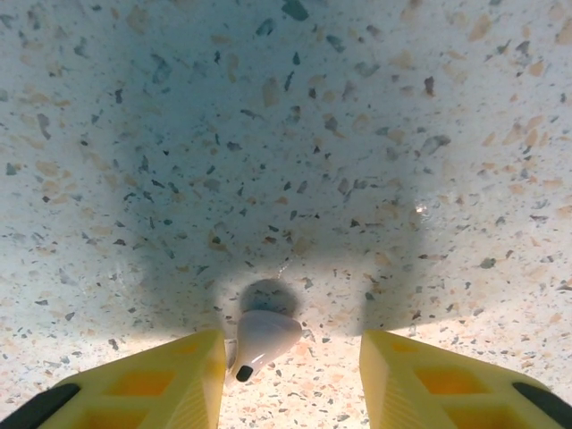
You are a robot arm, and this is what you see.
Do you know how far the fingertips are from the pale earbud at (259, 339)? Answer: 0.012 m
